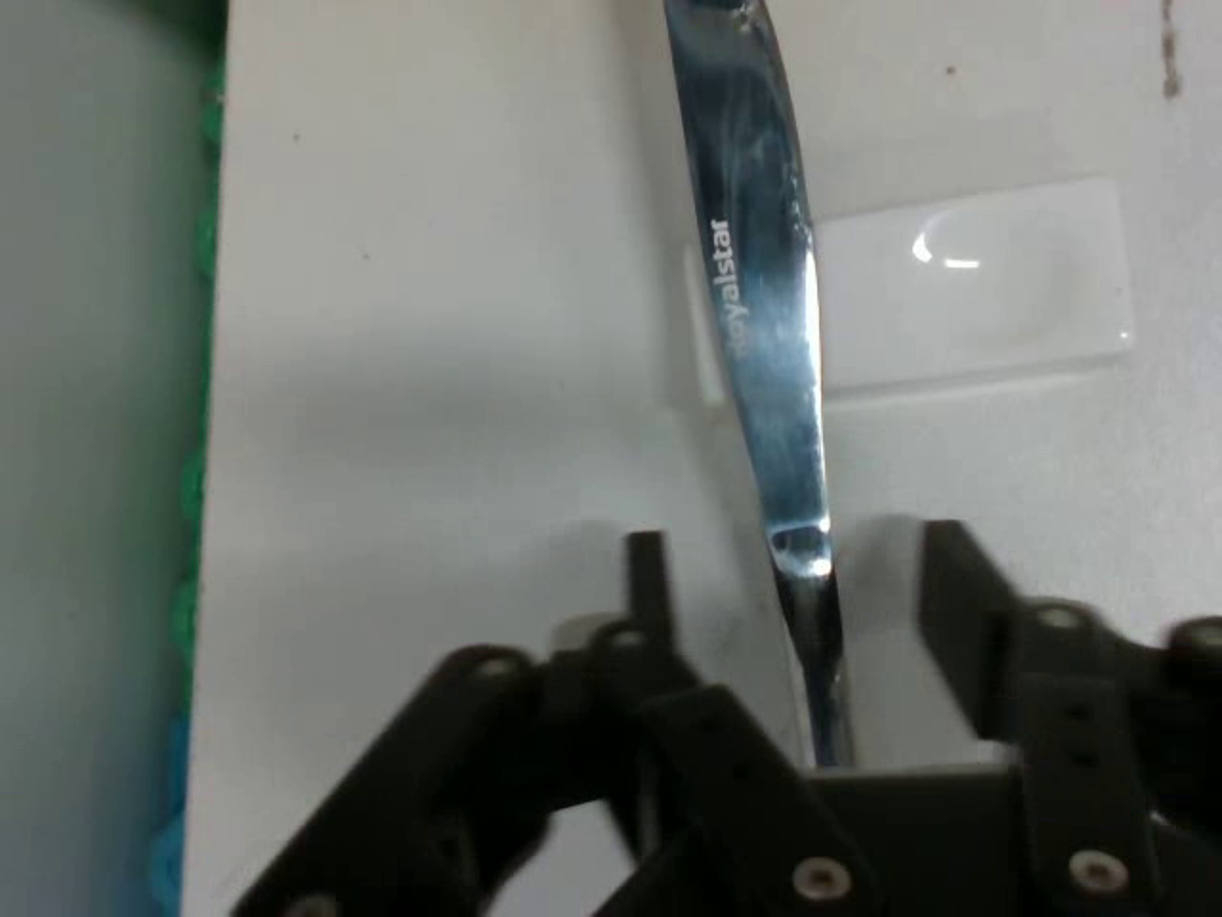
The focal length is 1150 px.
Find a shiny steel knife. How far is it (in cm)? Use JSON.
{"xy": [764, 308], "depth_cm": 20.4}
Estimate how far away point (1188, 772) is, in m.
0.129
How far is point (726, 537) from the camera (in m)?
0.221
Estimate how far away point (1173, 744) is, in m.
0.130
